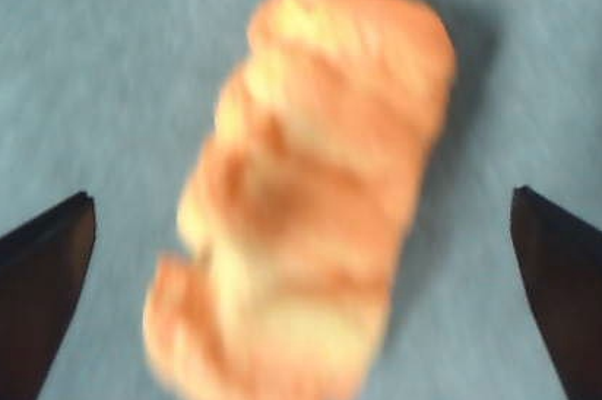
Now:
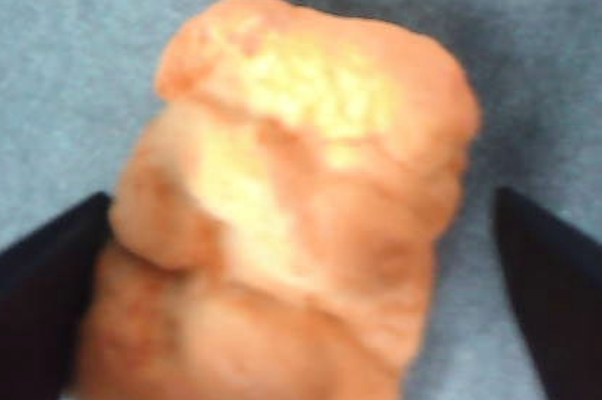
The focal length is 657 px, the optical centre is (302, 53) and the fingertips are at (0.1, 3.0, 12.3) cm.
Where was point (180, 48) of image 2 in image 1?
[265, 12]
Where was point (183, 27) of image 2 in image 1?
out of view
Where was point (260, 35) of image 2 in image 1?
[316, 1]
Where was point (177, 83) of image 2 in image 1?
[262, 37]
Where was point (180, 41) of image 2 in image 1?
[265, 8]
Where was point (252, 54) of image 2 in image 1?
[310, 13]
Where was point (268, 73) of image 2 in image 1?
[319, 25]
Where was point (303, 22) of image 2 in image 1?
out of view
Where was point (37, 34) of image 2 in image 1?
[170, 17]
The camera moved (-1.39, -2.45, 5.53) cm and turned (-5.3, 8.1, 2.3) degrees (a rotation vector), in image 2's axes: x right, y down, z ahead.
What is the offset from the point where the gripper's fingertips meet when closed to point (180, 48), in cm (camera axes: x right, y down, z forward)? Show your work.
Same point in image 1: (265, 12)
Lens distortion: small
With the camera's turn undone = (265, 12) rotated by (5.3, -8.1, -2.3) degrees = (167, -47)
Shift in y = -47 - 48 = -95 px
Pixels from centre = -47 - 53 = -100 px
Depth = (focal length × move down - pixels from centre × move ahead) / shift = (657 × (-2.45) - (-100) × 5.53) / (-95) = (-1609.65 - (-553)) / (-95) = -1056.65 / (-95) = 11.1 cm
Right of the camera = (x - centre x) × depth / focal length = (180 - 302) × 11.1 / 657 = -2.1 cm
Down from the camera = (y - centre y) × depth / focal length = (48 - 53) × 11.1 / 657 = -0.1 cm
From the fingertips = (right, down, depth) - fingertips = (-2.1, -0.1, 11.1) - (0.1, 3.0, 12.3) = (-2.2, -3.1, -1.2) cm
Between the fingers? no
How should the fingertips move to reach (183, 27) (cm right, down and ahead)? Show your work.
Same point in image 1: out of view, so can't triangulate
Depth ≈ 11.5 cm
Right of the camera = (x - centre x) × depth / focal length = (183 - 302) × 11.5 / 657 = -2.1 cm
Down from the camera = (y - centre y) × depth / focal length = (27 - 53) × 11.5 / 657 = -0.5 cm
From the fingertips = (right, down, depth) - fingertips = (-2.1, -0.5, 11.5) - (0.1, 3.0, 12.3) = (-2.2, -3.5, -0.8) cm
Between the fingers? no
